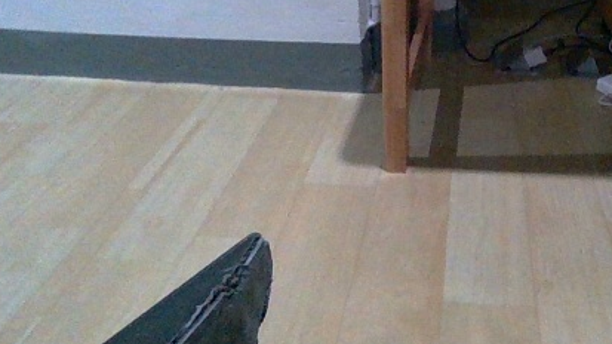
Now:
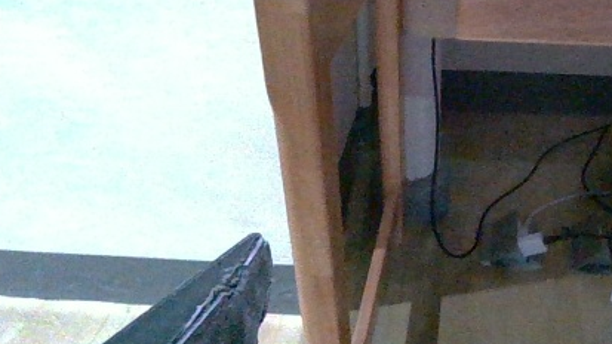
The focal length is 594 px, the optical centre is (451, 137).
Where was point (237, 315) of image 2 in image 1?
on the gripper
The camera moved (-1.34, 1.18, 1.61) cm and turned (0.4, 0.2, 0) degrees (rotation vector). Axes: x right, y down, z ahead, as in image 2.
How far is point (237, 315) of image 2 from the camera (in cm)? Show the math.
Match in image 1: it moves with the camera, so can't triangulate
Depth by eye ≈ 8.7 cm
